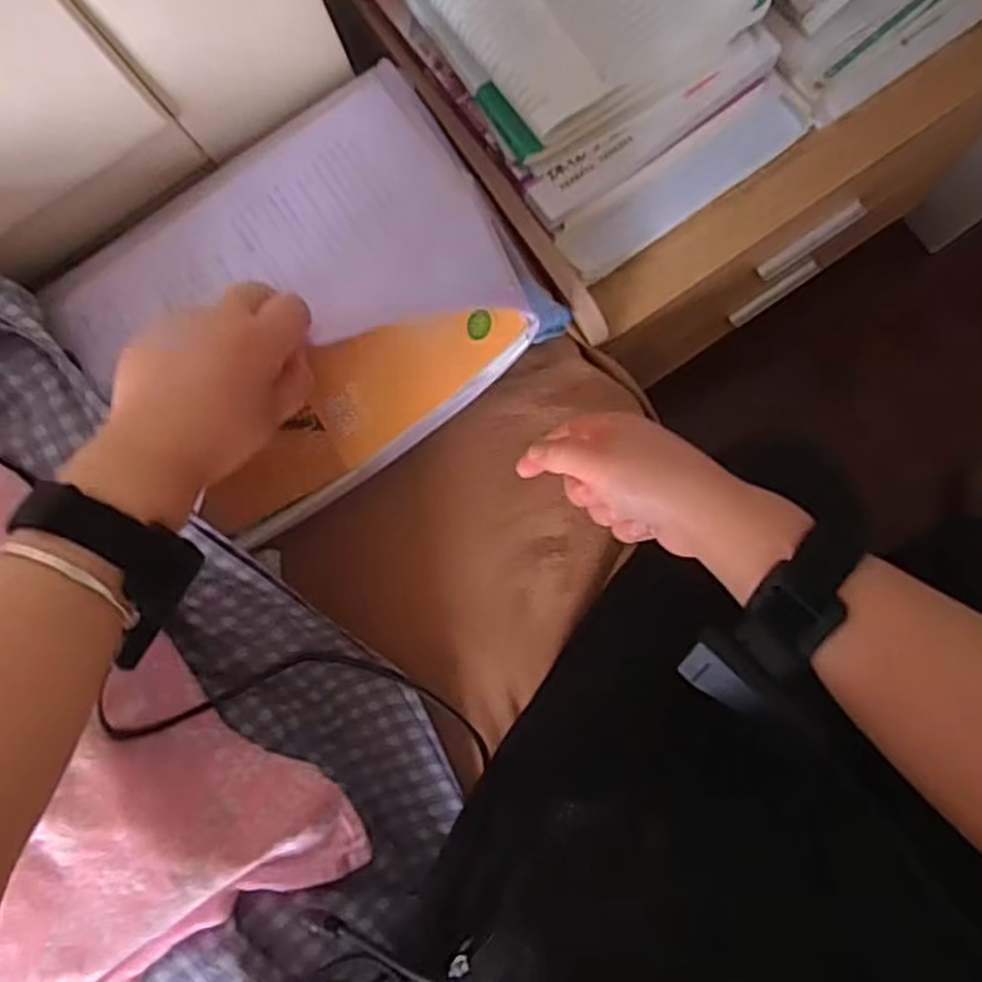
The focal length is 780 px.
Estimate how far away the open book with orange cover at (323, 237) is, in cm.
53.0
